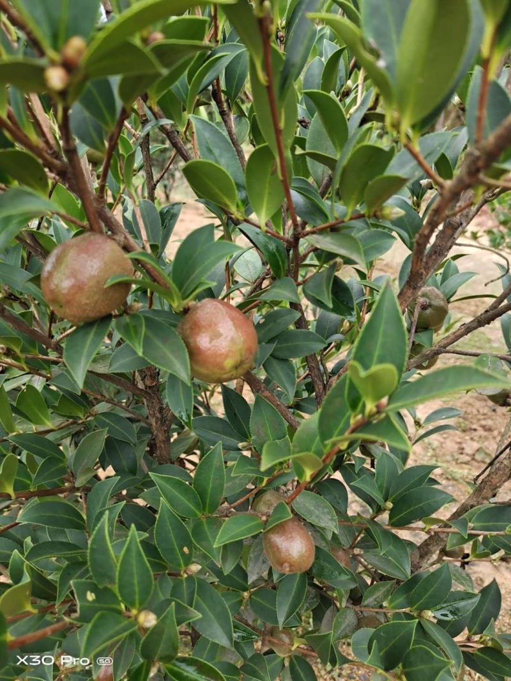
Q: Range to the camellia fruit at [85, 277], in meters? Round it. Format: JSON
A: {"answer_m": 0.30}
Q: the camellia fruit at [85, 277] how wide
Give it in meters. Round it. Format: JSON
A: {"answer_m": 0.04}
